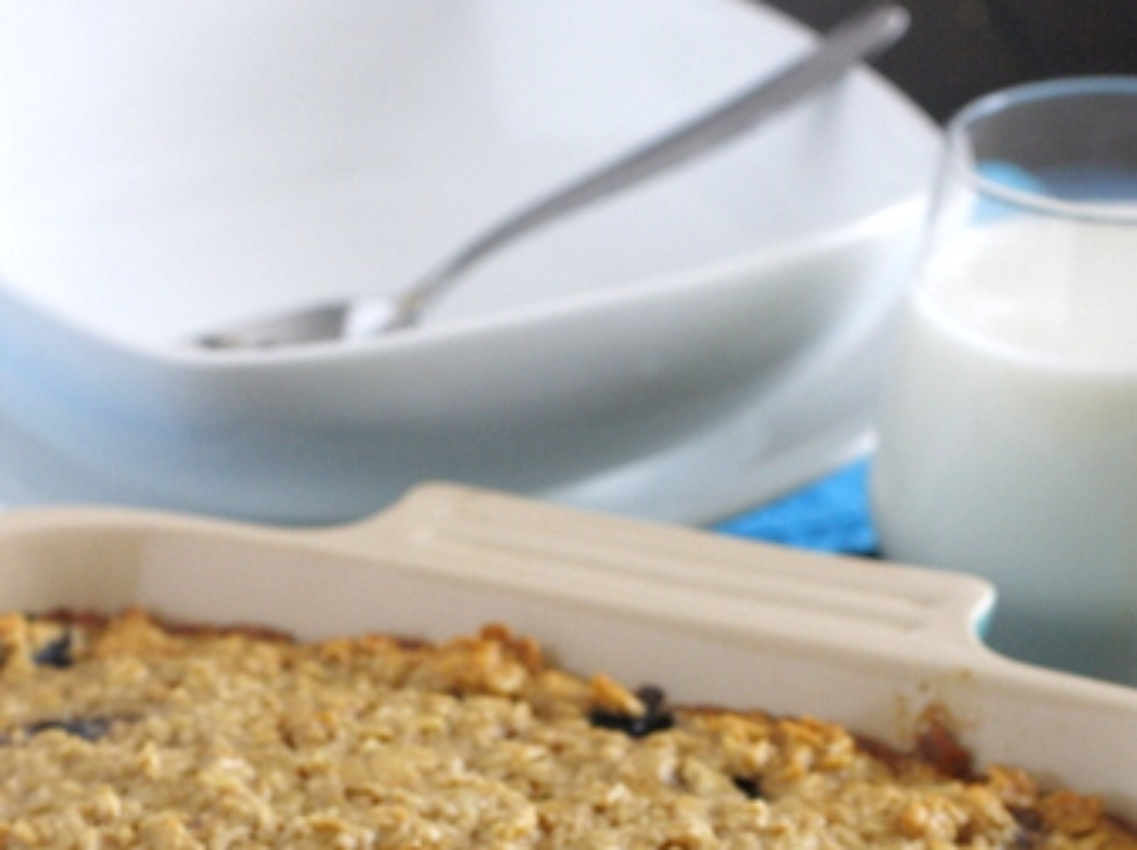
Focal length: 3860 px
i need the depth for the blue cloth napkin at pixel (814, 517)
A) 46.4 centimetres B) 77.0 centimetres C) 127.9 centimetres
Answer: B) 77.0 centimetres
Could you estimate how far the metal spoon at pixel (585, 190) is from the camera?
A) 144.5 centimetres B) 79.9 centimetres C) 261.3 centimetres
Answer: B) 79.9 centimetres
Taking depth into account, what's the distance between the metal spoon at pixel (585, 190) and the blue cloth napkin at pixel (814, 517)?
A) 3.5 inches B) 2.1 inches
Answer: A) 3.5 inches
